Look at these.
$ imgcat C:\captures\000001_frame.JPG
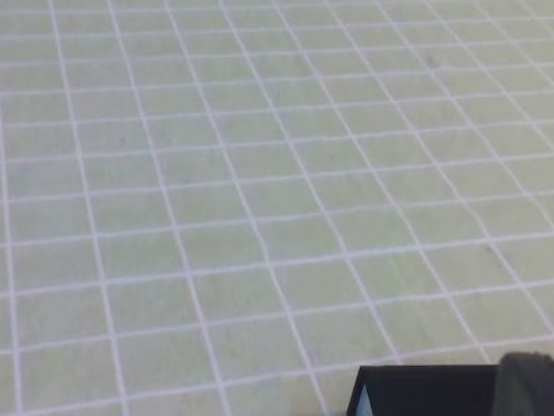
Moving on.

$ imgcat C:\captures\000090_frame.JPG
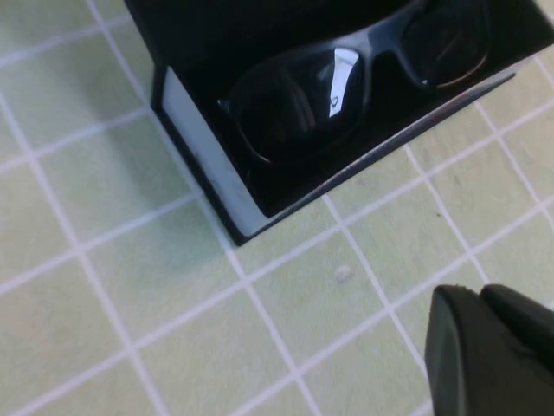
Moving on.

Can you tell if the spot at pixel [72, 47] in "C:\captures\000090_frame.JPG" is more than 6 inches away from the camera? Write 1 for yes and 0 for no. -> 1
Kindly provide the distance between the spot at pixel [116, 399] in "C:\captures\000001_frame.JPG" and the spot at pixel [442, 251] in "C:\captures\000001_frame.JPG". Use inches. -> 8.6 inches
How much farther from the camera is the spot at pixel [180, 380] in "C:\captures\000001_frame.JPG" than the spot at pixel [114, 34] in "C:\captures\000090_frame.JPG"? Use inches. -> 7.8 inches
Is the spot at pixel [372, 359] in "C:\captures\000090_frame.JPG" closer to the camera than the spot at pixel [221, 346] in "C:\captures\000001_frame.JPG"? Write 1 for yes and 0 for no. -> 1
